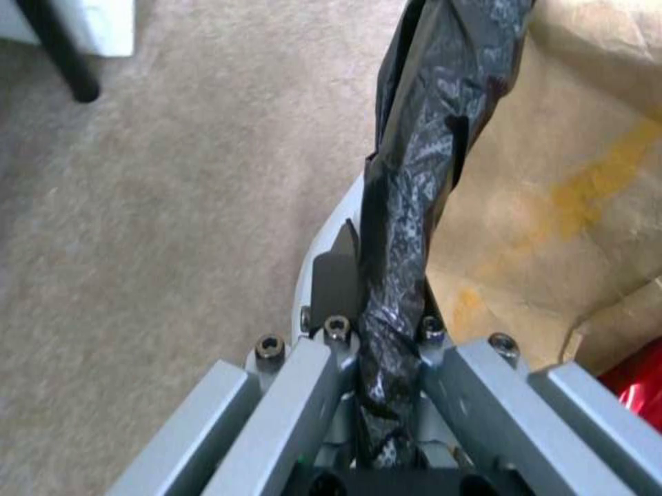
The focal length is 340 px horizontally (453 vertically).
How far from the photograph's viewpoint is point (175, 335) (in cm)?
33.1

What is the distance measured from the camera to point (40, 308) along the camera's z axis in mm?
304

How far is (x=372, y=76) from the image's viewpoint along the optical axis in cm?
44.3

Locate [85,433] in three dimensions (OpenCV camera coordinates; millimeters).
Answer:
(-219, 125, 298)

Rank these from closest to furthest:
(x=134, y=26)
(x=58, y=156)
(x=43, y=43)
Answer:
(x=43, y=43), (x=58, y=156), (x=134, y=26)

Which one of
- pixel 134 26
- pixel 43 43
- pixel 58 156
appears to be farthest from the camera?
pixel 134 26

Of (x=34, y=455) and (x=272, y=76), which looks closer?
(x=34, y=455)

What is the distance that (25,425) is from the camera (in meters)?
0.288

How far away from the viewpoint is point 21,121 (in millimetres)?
324

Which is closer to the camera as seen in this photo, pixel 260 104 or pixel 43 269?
pixel 43 269

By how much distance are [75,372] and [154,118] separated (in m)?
0.202

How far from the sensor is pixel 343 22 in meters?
0.444

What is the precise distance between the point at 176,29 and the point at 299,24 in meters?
0.146

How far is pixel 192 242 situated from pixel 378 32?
31.8 cm

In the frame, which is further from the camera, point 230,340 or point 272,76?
point 272,76

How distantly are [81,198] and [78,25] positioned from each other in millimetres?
121

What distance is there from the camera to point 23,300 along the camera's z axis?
0.301 meters

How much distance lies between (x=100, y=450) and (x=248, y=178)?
0.782ft

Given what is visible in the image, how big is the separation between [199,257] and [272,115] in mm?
150

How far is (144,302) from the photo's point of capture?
0.328m

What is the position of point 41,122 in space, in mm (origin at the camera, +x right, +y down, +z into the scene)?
(-284, -92, 328)

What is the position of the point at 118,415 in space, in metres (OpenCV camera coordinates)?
(-0.194, 0.117, 0.307)

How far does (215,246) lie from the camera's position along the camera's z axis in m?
0.355
